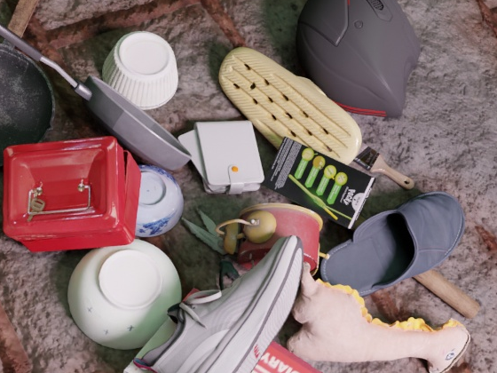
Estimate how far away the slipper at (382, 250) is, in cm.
117.9
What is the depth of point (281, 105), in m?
1.211
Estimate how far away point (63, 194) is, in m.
1.015
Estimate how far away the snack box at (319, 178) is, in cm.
118.5
